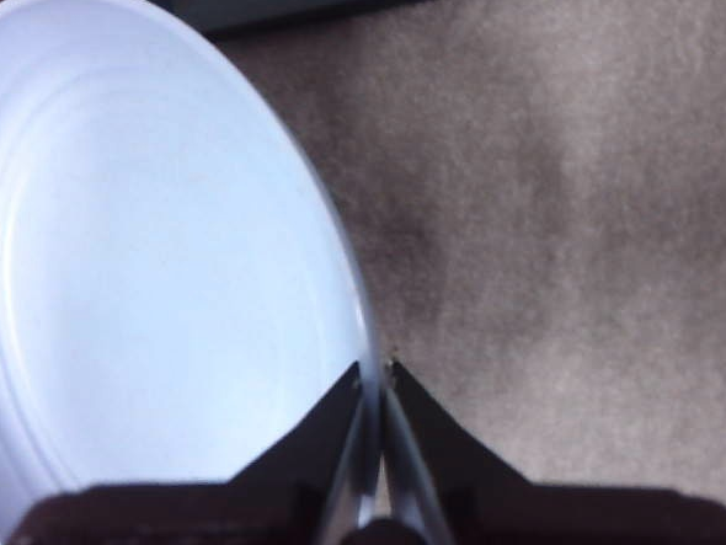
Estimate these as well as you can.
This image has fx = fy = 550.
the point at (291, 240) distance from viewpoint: 0.15 m
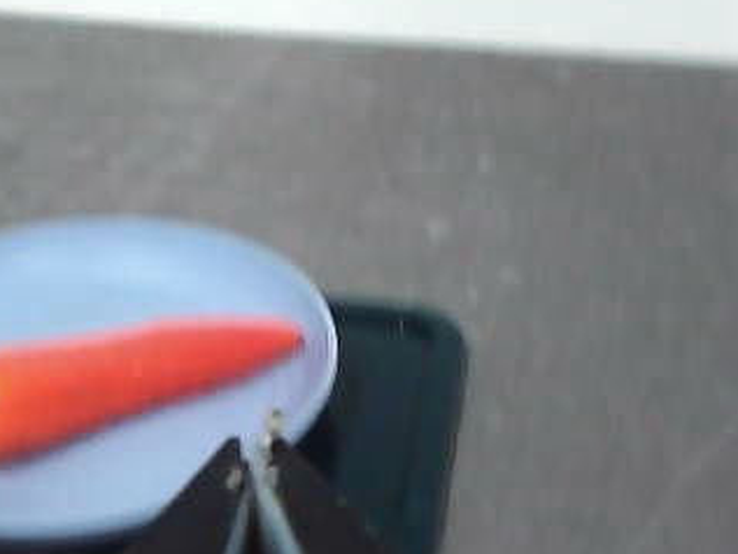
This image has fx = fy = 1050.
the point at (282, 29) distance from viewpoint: 0.78 m
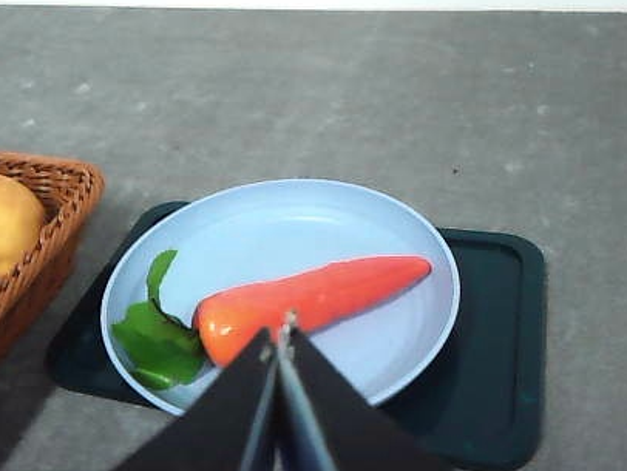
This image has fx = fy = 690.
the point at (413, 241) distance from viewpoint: 0.42 m
